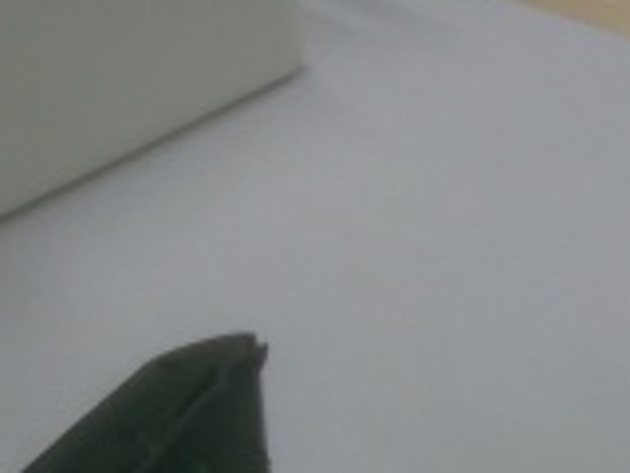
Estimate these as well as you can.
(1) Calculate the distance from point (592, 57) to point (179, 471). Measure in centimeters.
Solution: About 37.7 centimeters apart.
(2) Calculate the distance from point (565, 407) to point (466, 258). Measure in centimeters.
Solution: About 7.8 centimeters apart.
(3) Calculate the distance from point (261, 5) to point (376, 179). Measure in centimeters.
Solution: About 10.3 centimeters apart.
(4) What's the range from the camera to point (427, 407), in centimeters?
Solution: The camera is 25.8 centimeters from point (427, 407).
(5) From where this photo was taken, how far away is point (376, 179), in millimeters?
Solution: Estimated at 354 millimeters.
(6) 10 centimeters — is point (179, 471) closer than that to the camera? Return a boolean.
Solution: true
